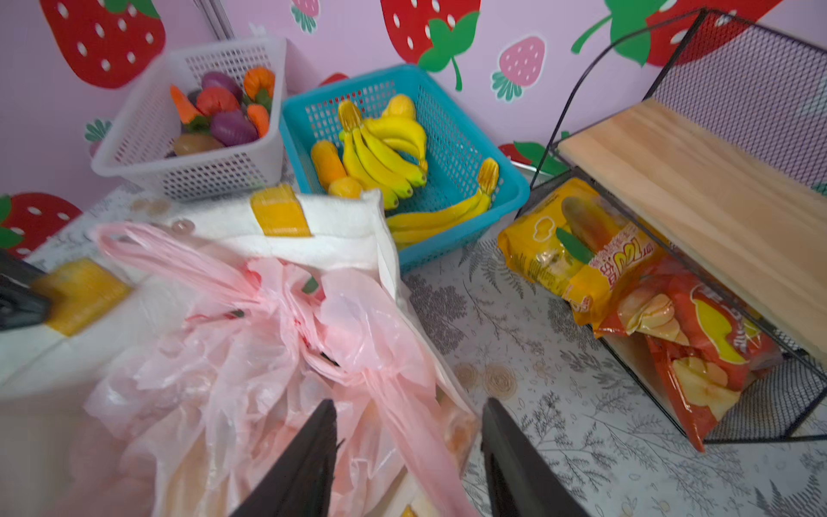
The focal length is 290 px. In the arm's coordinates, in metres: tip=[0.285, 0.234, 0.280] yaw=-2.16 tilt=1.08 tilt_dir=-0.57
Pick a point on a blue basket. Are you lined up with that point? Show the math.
Blue basket: at (461, 146)
Spot straight below the gripper: (413, 454)
Gap right in the picture ≈ 0.082 m
Gap up in the picture ≈ 0.367 m
Picture right, in the arm's axes = (cos(yaw), sin(yaw)) = (cos(-2.16), sin(-2.16)) = (-0.556, -0.831)
Picture up, in the arm's axes = (-sin(yaw), cos(yaw)) = (0.831, -0.556)
Move = gap right × picture right + gap up × picture up = 0.082 × (-0.556, -0.831) + 0.367 × (0.831, -0.556) = (0.259, -0.272) m
Target = tip + move = (0.285, 0.234) + (0.259, -0.272) = (0.544, -0.038) m
Length of the move = √(0.259² + (-0.272)²) = 0.376 m
Lined up (within 0.02 m)? 0.376 ≥ 0.02, so no
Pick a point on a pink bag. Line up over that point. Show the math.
Pink bag: at (202, 406)
Spot straight below the gripper: (413, 454)
Gap right in the picture ≈ -0.150 m
Gap up in the picture ≈ 0.024 m
Picture right, in the arm's axes = (cos(yaw), sin(yaw)) = (cos(-2.16), sin(-2.16)) = (-0.556, -0.831)
Picture up, in the arm's axes = (-sin(yaw), cos(yaw)) = (0.831, -0.556)
Move = gap right × picture right + gap up × picture up = -0.150 × (-0.556, -0.831) + 0.024 × (0.831, -0.556) = (0.103, 0.111) m
Target = tip + move = (0.285, 0.234) + (0.103, 0.111) = (0.388, 0.345) m
Length of the move = √(0.103² + 0.111²) = 0.151 m
Lined up before moving (within 0.02 m)? 0.151 ≥ 0.02, so no
